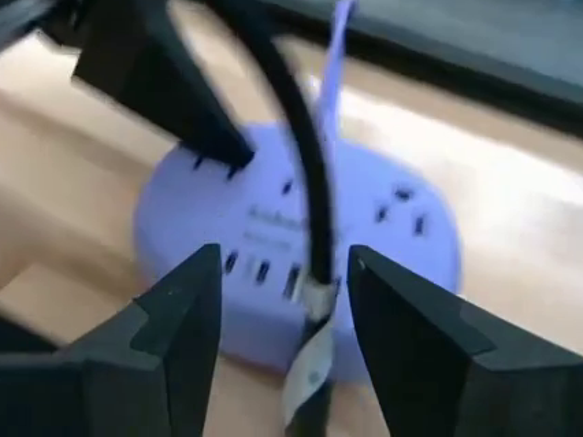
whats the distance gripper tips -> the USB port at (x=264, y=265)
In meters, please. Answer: about 0.025 m
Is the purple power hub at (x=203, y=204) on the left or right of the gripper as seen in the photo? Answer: left
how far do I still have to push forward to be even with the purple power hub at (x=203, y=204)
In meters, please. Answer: about 0.041 m
